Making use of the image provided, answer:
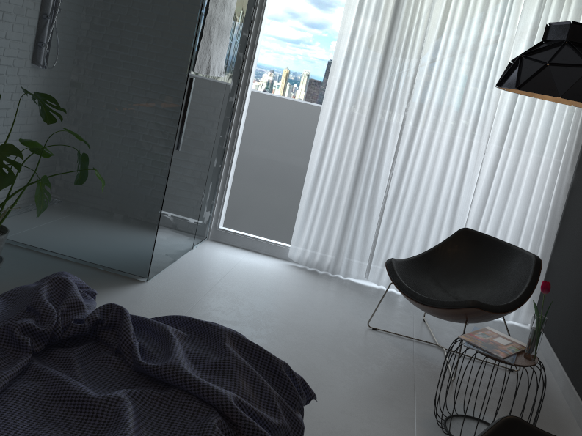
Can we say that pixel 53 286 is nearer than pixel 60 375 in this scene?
No

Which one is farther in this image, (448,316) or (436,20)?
(436,20)

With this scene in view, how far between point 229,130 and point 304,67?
0.75m

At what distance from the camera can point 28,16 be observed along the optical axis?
384 centimetres

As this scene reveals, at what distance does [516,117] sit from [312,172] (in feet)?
4.99

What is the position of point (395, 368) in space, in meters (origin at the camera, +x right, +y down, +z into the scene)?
(0.57, 0.81, 3.59)

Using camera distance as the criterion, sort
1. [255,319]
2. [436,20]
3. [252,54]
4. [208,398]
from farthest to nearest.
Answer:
[252,54] > [436,20] > [255,319] > [208,398]

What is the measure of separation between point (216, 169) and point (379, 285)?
4.95ft

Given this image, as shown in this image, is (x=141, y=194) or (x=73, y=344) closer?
(x=73, y=344)

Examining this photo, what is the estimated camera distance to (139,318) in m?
2.05

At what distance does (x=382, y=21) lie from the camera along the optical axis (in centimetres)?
455

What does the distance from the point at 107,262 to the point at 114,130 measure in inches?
32.3

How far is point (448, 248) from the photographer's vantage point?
4256 mm

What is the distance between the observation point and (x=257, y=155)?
5.04 m

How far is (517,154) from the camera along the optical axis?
4.53 meters

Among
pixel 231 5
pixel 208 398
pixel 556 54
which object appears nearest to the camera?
pixel 208 398

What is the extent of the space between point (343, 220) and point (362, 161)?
18.6 inches

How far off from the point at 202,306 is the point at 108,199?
871 millimetres

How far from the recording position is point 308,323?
155 inches

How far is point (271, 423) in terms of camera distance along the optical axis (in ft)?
5.81

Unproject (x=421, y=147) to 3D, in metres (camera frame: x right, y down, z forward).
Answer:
(0.96, -0.52, 4.71)

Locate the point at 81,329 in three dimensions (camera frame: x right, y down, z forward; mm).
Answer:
(-600, 318, 1904)

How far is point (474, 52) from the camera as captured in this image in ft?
14.6
